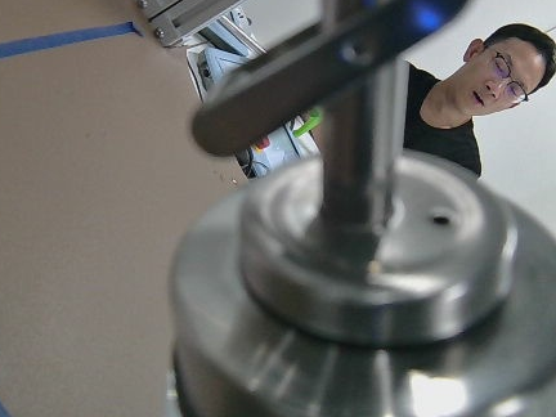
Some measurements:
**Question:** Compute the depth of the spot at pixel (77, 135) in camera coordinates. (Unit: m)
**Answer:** 0.420

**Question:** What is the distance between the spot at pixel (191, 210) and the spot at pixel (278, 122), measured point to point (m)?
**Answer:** 0.414

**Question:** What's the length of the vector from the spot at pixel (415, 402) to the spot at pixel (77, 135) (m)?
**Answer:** 0.365

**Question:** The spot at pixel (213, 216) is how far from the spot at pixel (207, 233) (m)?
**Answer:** 0.006

